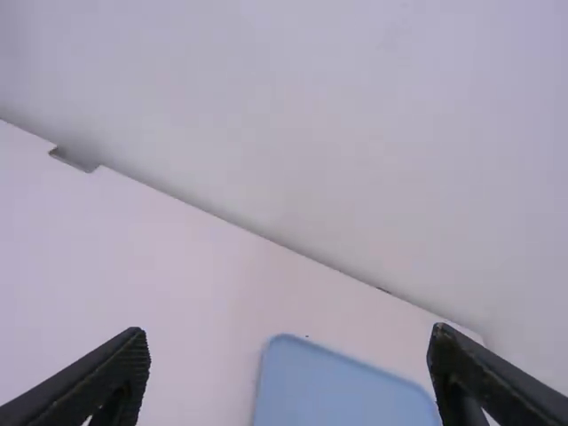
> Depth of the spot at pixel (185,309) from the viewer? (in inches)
Approximately 16.9 inches.
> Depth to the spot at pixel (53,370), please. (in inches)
Approximately 12.5 inches.
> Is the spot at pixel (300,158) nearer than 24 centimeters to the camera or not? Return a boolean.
False
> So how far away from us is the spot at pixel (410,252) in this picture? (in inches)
Approximately 24.1 inches.
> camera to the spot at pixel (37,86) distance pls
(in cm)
Approximately 50.5 centimeters.
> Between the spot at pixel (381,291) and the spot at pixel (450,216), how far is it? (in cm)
Approximately 18.7 centimeters.
